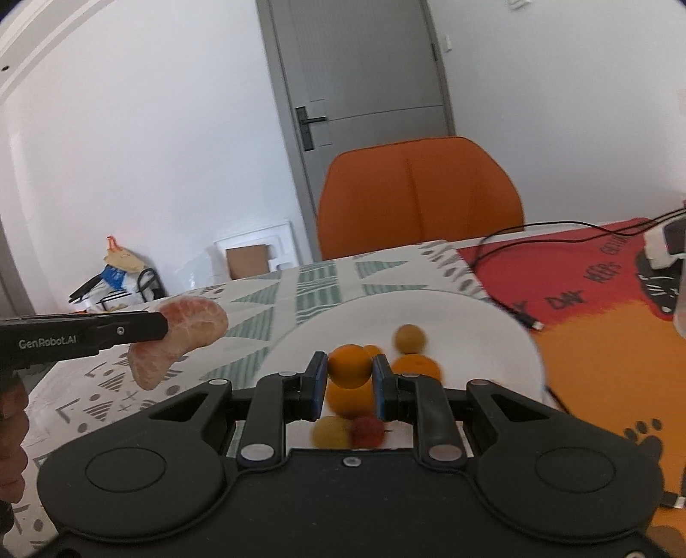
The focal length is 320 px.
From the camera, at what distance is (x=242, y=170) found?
1.557 metres

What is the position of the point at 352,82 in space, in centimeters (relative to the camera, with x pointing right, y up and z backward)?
(-0.2, 101.7, -139.0)

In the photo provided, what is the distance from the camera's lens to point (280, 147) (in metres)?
1.521

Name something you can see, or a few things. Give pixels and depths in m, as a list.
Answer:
- white plate (493, 338): 0.227 m
- small orange (349, 366): 0.128 m

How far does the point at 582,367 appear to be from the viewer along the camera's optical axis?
0.690 feet

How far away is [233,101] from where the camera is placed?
4.567ft

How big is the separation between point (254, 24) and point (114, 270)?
5.292 feet

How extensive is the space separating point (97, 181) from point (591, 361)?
91.27 inches

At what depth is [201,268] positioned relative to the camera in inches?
61.81

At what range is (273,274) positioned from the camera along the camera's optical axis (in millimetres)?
507

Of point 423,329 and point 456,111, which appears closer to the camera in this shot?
point 423,329

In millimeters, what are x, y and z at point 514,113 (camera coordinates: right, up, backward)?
(575, 601, -913)

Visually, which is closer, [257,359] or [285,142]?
[257,359]

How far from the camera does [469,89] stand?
118.3cm

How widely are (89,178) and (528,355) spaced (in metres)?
2.311

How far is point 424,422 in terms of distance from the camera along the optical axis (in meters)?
0.069

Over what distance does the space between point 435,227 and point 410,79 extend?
3.715 feet

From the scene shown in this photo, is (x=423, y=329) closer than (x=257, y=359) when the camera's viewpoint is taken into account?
Yes
